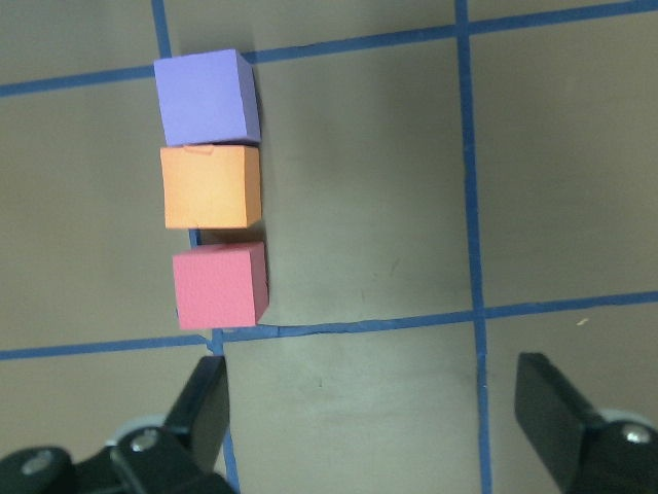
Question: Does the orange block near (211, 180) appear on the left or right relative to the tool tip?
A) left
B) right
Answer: A)

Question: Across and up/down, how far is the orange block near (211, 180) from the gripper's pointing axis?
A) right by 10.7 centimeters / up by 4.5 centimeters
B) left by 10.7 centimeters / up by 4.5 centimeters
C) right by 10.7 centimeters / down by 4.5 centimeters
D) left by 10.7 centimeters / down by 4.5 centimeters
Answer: B)

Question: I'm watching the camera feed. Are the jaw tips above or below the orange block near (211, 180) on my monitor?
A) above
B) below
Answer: B)

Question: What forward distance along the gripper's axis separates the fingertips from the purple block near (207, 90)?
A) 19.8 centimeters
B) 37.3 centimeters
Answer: A)

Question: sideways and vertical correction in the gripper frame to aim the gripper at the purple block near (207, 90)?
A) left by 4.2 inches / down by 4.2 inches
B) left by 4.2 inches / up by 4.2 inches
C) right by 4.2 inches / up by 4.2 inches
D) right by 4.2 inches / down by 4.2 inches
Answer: B)

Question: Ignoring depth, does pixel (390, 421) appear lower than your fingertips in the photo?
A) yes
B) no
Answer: A)

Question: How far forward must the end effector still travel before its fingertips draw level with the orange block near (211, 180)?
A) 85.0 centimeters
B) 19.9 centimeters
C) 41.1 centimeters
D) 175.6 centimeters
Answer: B)

